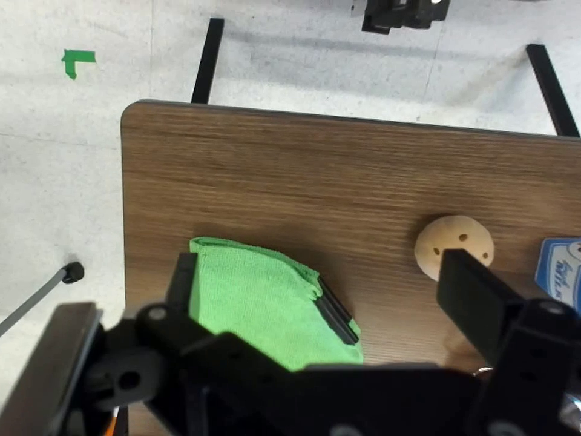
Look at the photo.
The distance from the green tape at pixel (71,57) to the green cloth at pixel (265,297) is 85.4 centimeters.
